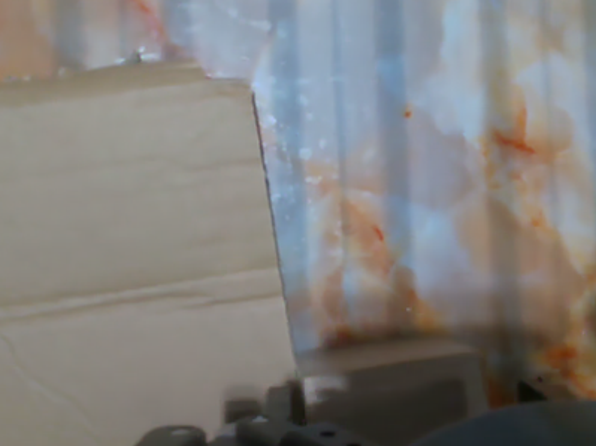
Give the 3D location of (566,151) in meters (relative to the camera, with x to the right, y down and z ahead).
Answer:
(0.116, -0.031, 0.293)

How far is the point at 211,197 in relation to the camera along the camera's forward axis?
0.275 metres

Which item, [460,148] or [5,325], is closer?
[5,325]

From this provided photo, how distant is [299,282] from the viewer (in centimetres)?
28.5

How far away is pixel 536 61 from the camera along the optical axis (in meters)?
0.295

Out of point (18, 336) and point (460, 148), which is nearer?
point (18, 336)

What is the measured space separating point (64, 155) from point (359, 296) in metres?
0.134

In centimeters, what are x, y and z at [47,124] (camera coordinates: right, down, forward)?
(-10.2, -4.0, 27.4)

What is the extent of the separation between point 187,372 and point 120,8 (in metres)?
0.155

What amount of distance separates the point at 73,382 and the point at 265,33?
0.165 m

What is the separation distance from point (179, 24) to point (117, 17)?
0.086 feet

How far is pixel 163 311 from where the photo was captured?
10.78 inches

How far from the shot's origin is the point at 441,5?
0.963 feet

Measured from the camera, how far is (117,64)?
284mm

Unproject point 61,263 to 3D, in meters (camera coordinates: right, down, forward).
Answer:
(-0.096, 0.016, 0.273)

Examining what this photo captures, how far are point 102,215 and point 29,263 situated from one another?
0.035 metres

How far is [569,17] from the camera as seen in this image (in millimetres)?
296

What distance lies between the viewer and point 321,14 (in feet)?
0.953

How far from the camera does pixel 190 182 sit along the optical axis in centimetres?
27.5

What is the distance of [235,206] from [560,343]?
5.92 inches

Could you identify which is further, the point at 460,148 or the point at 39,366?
the point at 460,148
